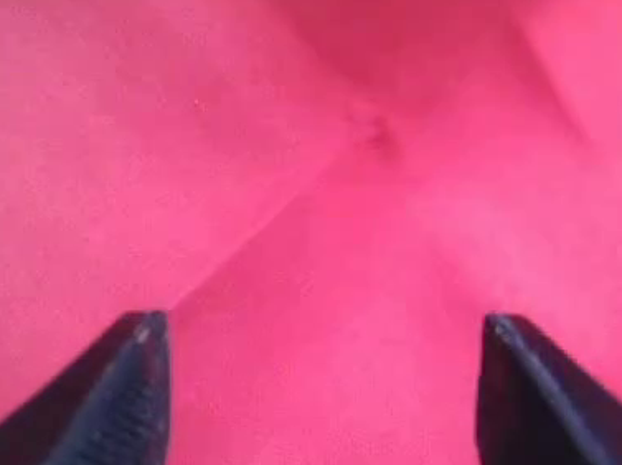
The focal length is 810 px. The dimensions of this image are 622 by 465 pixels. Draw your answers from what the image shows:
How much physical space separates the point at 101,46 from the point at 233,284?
6.6cm

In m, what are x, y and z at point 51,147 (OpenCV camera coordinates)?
(-0.061, -0.020, 0.193)

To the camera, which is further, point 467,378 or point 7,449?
point 467,378

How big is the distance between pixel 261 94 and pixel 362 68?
0.03 meters

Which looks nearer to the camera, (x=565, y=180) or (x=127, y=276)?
(x=127, y=276)

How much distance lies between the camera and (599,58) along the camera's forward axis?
22.8 centimetres

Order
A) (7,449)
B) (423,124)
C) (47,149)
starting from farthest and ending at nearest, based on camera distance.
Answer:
(423,124)
(47,149)
(7,449)

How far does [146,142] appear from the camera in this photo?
19.8cm

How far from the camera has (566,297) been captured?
0.22 meters

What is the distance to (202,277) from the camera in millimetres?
198

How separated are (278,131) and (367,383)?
2.61 inches

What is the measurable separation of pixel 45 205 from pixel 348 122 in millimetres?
78

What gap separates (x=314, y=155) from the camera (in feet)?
0.68

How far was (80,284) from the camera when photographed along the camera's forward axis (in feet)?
0.63

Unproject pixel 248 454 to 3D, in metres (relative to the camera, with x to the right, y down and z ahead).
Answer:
(-0.014, 0.051, 0.194)

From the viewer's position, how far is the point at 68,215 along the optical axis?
193 mm

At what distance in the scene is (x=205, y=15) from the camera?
0.20m

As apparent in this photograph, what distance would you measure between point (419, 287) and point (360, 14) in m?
0.07

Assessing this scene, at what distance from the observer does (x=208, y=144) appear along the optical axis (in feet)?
0.66

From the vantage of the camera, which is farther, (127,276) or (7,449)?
(127,276)

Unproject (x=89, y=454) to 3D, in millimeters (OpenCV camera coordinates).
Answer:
(-23, 22, 87)

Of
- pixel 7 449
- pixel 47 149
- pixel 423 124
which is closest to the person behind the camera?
pixel 7 449

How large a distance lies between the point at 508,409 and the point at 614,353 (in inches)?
4.84
